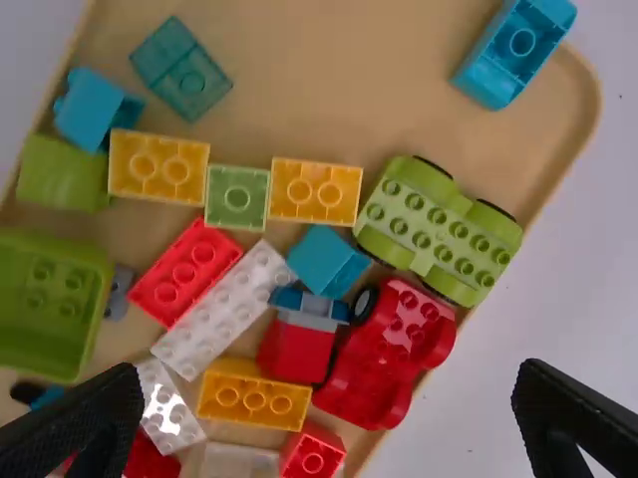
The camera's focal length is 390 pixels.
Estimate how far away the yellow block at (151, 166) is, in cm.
18.9
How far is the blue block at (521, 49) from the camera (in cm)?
20.1
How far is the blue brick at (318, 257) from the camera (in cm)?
22.1
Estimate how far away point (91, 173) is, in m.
0.194
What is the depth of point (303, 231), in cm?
23.4
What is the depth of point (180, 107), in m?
0.202
